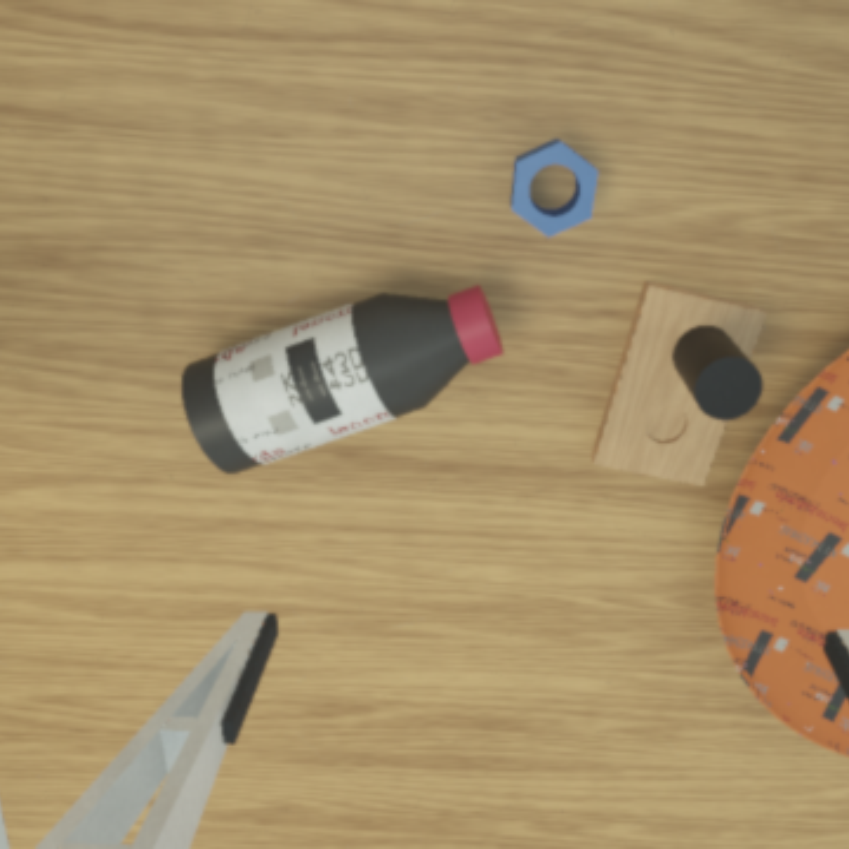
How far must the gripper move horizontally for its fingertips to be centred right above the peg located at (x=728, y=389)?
3.7 inches

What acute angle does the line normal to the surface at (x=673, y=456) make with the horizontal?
89 deg

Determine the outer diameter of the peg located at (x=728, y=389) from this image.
1.1 inches

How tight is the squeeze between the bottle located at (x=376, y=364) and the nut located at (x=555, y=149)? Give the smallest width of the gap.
1.2 inches

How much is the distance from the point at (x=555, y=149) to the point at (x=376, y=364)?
4.3 inches

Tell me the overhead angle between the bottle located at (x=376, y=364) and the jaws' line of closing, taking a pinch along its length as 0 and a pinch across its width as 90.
22 deg

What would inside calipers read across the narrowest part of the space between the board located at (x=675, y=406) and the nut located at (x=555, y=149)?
1.6 inches

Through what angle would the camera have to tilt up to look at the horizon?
66 deg

